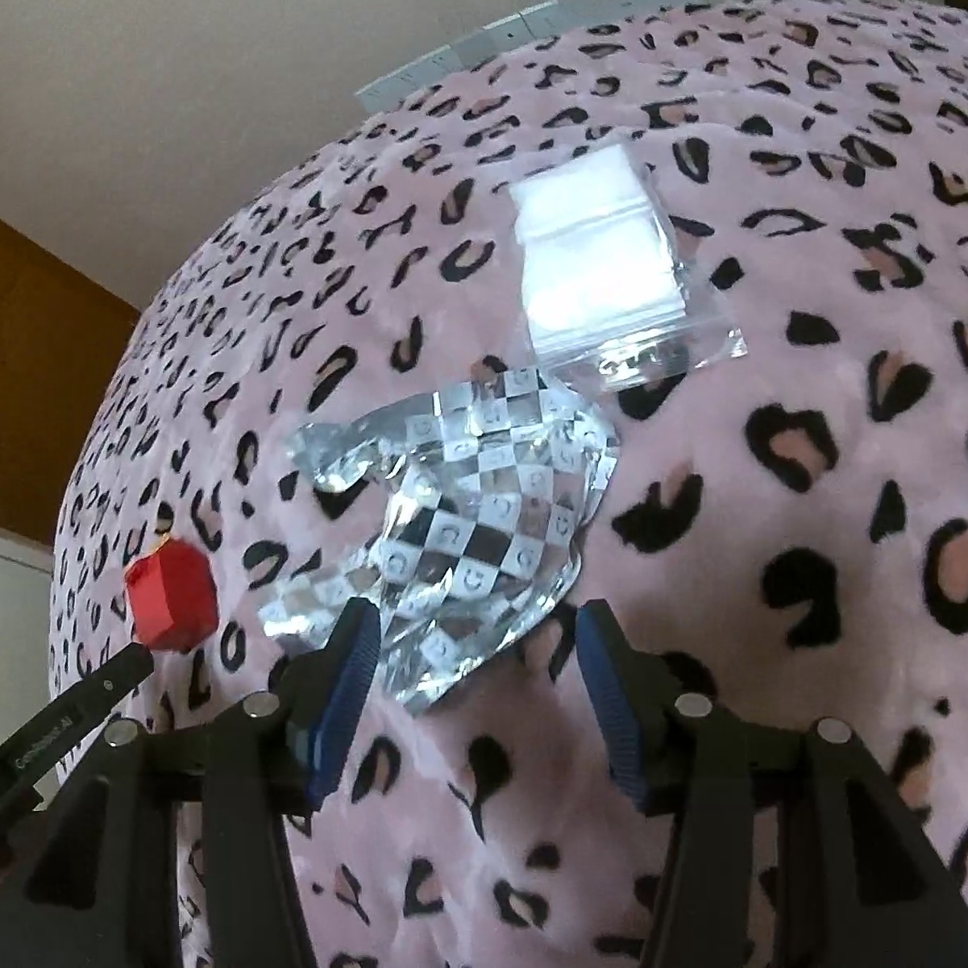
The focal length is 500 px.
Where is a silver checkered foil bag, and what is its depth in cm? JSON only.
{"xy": [496, 471], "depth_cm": 15.6}
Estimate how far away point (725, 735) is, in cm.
6.4
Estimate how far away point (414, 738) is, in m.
0.17
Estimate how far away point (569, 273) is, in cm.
16.8
